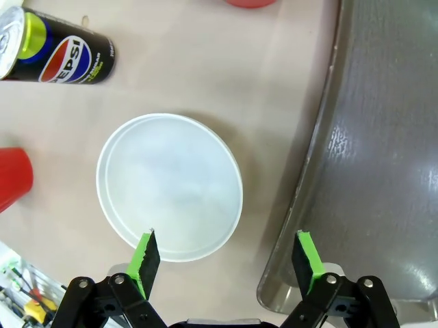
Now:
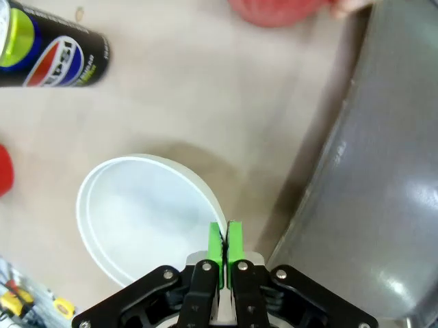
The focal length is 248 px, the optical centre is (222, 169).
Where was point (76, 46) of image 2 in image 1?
[83, 44]
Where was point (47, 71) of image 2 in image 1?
[59, 66]
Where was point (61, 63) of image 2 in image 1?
[71, 59]
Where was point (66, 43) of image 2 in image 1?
[74, 41]
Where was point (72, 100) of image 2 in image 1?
[84, 98]
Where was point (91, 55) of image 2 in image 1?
[98, 53]
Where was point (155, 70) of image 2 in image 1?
[157, 62]
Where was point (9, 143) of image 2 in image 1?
[27, 144]
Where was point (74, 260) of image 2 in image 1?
[94, 253]
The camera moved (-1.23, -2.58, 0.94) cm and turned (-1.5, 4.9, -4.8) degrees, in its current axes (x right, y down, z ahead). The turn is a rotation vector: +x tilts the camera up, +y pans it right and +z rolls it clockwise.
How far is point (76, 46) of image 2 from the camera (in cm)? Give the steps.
In image 1: (83, 44)
Lens distortion: too large to triangulate
Depth by eye ≈ 12.6 cm
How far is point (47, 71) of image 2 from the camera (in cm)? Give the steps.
In image 1: (59, 66)
Lens distortion: too large to triangulate
Depth by eye ≈ 11.4 cm
